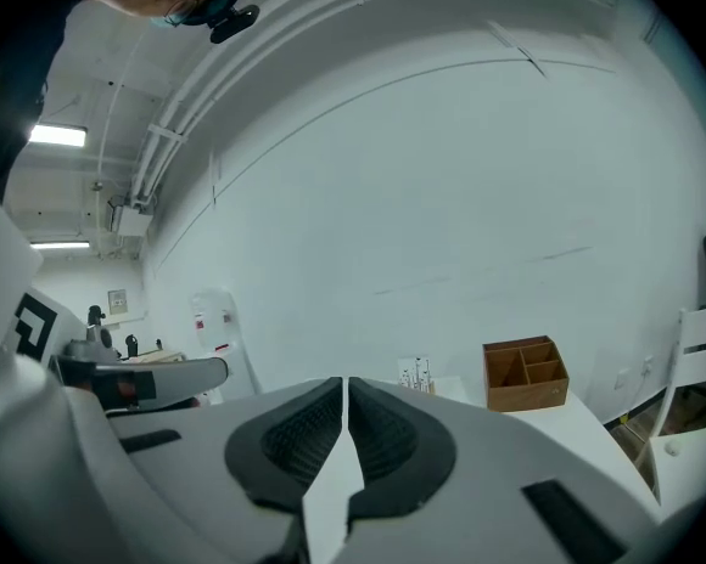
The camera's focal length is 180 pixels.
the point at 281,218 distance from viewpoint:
996 mm
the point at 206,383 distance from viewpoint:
108 mm
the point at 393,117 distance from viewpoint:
710 mm
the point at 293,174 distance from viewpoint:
948 mm
